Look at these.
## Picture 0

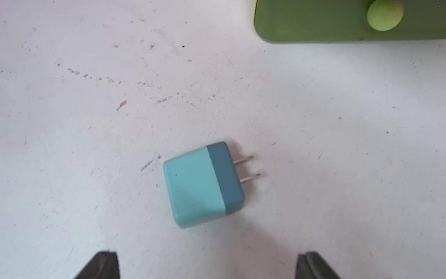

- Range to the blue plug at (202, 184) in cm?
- I'd say 17.8 cm.
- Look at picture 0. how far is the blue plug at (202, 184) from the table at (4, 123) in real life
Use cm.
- Around 17.3 cm, point to point.
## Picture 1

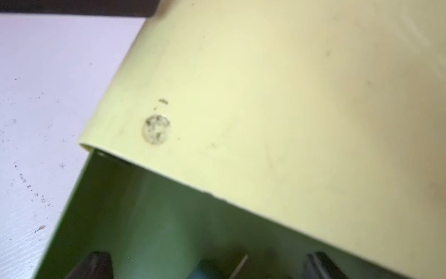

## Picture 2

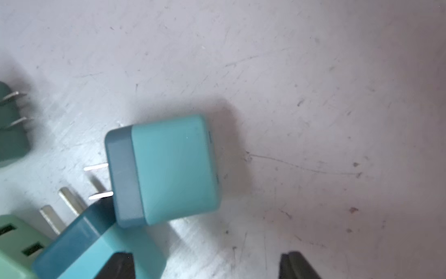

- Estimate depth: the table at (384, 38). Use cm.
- Approximately 13.2 cm.
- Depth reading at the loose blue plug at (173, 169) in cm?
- That's 11.7 cm.
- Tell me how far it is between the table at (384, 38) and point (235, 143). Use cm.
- Somewhere around 8.7 cm.
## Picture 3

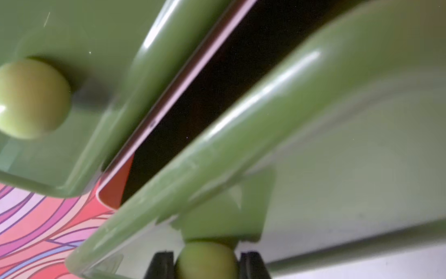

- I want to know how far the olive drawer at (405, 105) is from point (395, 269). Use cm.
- Roughly 14.4 cm in a straight line.
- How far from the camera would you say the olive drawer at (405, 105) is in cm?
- I'd say 4.7 cm.
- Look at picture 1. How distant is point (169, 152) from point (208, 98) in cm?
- That's roughly 2.2 cm.
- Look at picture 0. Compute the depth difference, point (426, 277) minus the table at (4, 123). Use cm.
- Approximately -3.3 cm.
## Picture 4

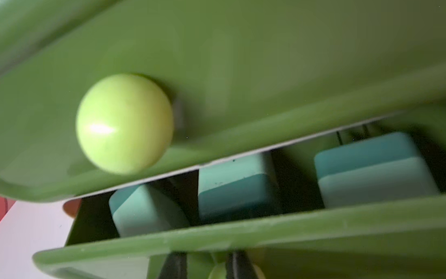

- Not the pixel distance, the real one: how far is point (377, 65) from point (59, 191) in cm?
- roughly 12.0 cm
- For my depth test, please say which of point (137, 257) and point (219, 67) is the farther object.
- Point (137, 257) is further.
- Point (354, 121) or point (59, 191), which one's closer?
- That would be point (354, 121).
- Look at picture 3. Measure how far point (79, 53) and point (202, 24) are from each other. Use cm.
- Straight line: 4.1 cm.
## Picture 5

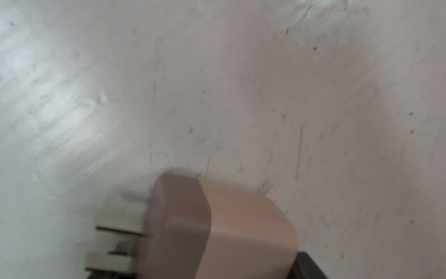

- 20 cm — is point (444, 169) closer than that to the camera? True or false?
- True
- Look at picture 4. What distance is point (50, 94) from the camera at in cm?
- Maybe 7.0 cm.
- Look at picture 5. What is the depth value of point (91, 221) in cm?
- About 9.5 cm from the camera.
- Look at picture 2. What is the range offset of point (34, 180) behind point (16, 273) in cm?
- 2.2 cm.
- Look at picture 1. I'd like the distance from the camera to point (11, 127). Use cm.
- Point (11, 127) sits about 32.1 cm away.
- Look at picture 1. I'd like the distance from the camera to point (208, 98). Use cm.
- 9.5 cm or so.
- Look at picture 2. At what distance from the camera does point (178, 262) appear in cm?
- It's about 14.5 cm away.
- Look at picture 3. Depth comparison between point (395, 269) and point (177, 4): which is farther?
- Point (395, 269) is deeper.
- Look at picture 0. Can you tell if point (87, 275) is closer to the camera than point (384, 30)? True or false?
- True
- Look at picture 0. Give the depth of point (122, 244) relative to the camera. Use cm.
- Close to 18.4 cm.
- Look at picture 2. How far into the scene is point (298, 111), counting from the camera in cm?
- 13.6 cm.
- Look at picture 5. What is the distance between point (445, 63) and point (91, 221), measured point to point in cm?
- approx 15.1 cm
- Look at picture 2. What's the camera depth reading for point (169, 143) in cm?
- Looks like 11.6 cm.
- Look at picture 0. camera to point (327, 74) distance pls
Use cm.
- It's about 23.8 cm away.
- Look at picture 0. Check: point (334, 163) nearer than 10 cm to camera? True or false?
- False
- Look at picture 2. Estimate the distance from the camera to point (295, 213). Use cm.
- Looks like 13.9 cm.
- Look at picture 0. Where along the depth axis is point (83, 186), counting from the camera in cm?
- About 19.7 cm.
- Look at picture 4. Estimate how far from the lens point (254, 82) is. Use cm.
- 6.7 cm or so.
